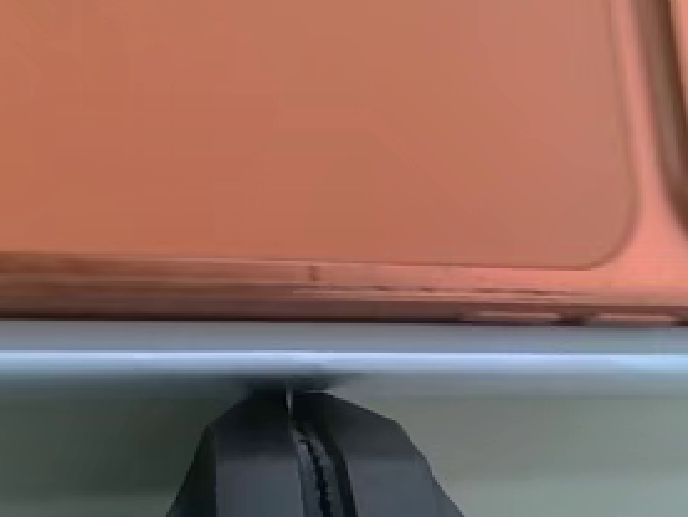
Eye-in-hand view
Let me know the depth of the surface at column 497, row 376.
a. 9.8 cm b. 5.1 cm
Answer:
a
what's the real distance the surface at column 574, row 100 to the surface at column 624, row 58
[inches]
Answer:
0.4 in
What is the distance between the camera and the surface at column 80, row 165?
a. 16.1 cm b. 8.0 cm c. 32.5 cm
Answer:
b
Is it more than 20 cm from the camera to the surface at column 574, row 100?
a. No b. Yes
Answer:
a
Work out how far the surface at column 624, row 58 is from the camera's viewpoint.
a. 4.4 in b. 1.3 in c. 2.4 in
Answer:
a
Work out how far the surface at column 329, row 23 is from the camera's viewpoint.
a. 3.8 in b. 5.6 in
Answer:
a
